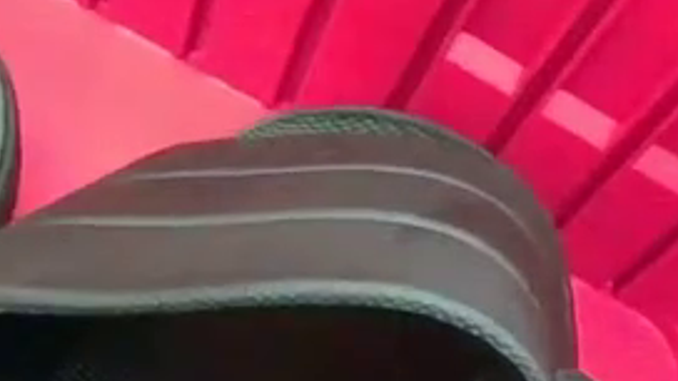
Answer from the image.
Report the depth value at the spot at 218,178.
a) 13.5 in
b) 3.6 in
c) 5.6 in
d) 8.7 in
c) 5.6 in
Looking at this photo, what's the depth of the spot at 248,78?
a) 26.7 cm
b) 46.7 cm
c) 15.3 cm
a) 26.7 cm
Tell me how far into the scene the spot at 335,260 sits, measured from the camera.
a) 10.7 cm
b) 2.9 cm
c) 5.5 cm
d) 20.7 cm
a) 10.7 cm
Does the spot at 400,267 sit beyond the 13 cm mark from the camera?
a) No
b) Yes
a) No
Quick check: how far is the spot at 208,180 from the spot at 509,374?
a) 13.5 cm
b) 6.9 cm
b) 6.9 cm
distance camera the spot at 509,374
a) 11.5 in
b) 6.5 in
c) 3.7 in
c) 3.7 in
